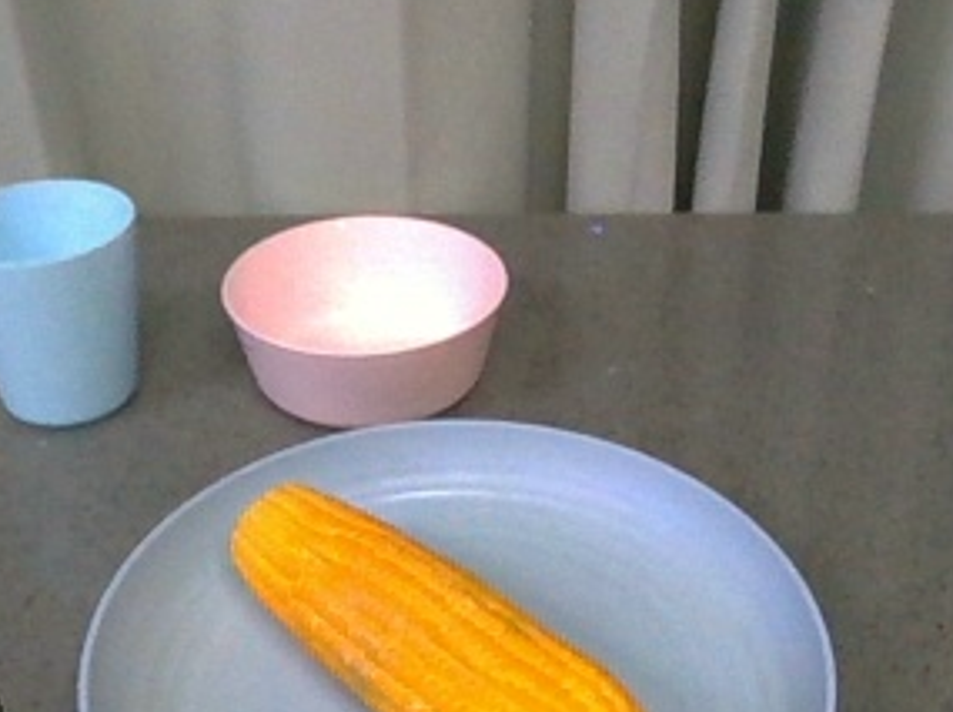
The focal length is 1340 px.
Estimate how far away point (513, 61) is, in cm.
69.7
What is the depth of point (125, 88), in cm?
70.2
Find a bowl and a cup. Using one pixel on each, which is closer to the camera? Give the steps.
Bowl: at (362, 315), depth ≈ 60.6 cm
Cup: at (65, 289), depth ≈ 50.5 cm
Compare the depths: 50.5 < 60.6
Closer to the camera: cup
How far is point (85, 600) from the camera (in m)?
0.457
